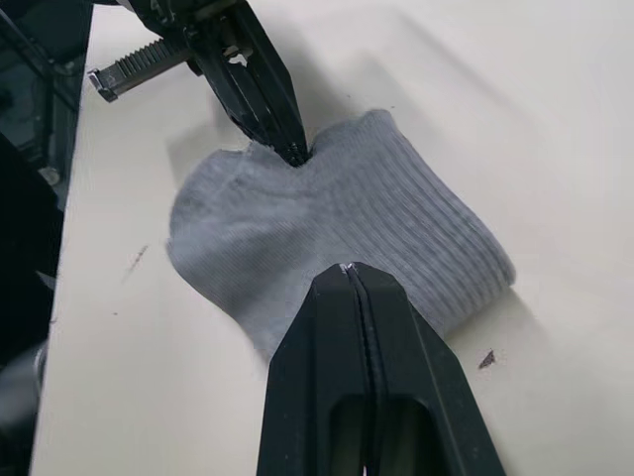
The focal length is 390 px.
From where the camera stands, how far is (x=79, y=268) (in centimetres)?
19.9

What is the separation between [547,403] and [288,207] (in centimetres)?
11.1

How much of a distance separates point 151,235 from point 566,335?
0.612 ft

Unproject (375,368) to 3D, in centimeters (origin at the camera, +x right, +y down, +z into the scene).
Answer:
(0.9, 2.1, 6.2)

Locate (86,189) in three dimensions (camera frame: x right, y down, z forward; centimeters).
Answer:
(-13.9, -2.8, 23.1)

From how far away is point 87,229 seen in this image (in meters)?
0.213

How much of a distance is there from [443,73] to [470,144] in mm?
55

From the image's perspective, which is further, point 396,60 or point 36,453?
point 396,60

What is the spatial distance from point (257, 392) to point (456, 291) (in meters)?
0.081

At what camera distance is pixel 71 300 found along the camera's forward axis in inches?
7.42

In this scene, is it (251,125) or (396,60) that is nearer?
(251,125)

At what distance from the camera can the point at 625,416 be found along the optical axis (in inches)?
4.43

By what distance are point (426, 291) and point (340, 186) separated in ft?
0.176

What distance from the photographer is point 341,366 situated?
61 millimetres

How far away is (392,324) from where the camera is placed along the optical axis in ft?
0.224

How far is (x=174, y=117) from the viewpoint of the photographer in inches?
9.75

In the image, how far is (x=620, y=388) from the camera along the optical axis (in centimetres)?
11.6

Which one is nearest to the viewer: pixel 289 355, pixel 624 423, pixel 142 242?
pixel 289 355

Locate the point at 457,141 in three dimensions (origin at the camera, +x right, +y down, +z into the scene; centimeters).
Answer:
(6.7, -4.5, 18.3)

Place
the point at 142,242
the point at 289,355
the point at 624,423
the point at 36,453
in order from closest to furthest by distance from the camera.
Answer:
the point at 289,355, the point at 624,423, the point at 36,453, the point at 142,242

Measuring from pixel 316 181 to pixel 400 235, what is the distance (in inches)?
1.72

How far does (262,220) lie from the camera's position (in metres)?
0.154

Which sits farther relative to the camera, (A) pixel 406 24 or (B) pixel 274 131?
(A) pixel 406 24
